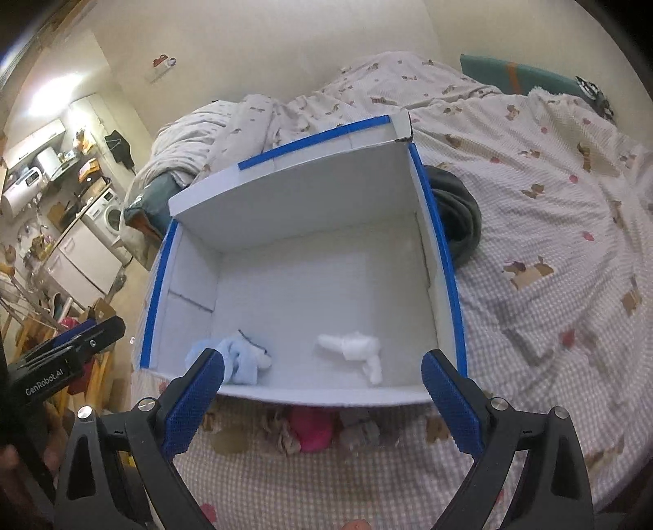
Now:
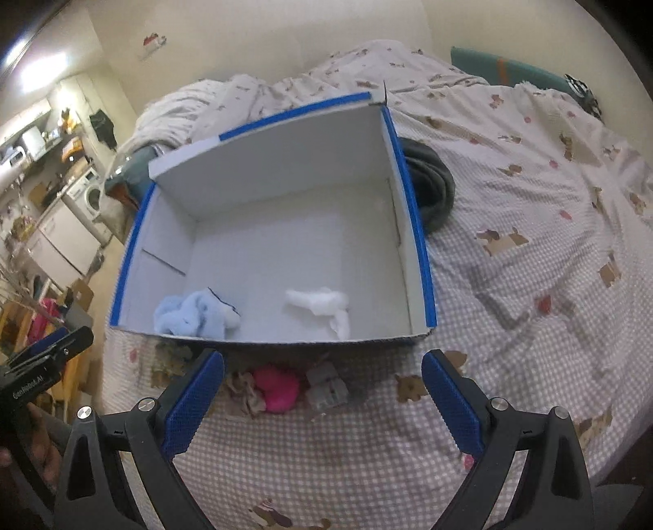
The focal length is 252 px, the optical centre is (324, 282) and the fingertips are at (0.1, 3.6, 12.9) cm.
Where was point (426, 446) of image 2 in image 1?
[452, 483]
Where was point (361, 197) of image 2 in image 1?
[389, 235]
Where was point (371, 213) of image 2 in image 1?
[400, 253]
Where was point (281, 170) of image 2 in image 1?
[307, 208]
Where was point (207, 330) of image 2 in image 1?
[240, 375]
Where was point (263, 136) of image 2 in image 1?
[287, 174]
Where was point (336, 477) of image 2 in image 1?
[367, 511]
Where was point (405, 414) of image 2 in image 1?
[433, 453]
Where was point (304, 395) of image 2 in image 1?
[337, 436]
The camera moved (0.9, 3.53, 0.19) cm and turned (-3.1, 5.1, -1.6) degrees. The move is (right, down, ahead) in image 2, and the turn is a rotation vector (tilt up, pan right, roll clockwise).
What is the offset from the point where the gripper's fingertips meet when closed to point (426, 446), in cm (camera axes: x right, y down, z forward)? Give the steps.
Match in image 1: (452, 483)
Lens distortion: too large to triangulate
Estimated depth ≈ 16.2 cm
Right of the camera ≈ 8.4 cm
Down from the camera ≈ 13.5 cm
From the fingertips = (right, down, depth) - fingertips = (8.4, 13.5, 16.2) - (0.1, 3.6, 12.9) = (8.3, 9.9, 3.3) cm
Between the fingers? no
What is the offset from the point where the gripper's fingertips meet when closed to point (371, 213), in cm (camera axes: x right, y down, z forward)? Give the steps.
Match in image 1: (400, 253)
Lens distortion: small
Without the rotation = (400, 253) rotated by (3.1, -5.1, 1.6) degrees = (378, 242)
Parallax in y = 242 - 213 = 29 px
Pixels from centre = 242 - 282 = -40 px
Depth = (focal length · move down - pixels from centre · move ahead) / parallax = (252 · 3.53 - (-40) · 0.19) / 29 = (889.56 - (-7.6)) / 29 = 897.16 / 29 = 30.9 cm
Right of the camera ≈ 6.0 cm
Down from the camera ≈ -8.8 cm
From the fingertips = (right, down, depth) - fingertips = (6.0, -8.8, 30.9) - (0.1, 3.6, 12.9) = (5.9, -12.4, 18.0) cm
Between the fingers? no
